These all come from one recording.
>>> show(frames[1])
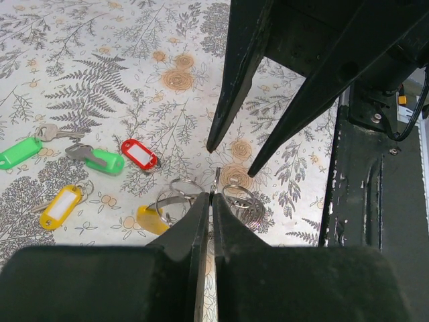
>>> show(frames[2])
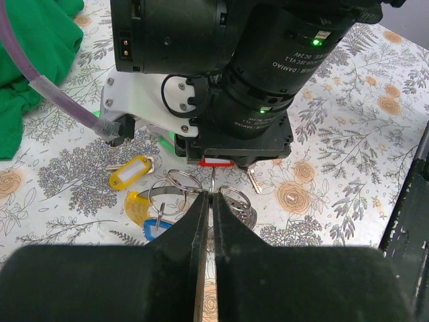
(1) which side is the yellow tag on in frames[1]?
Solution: left
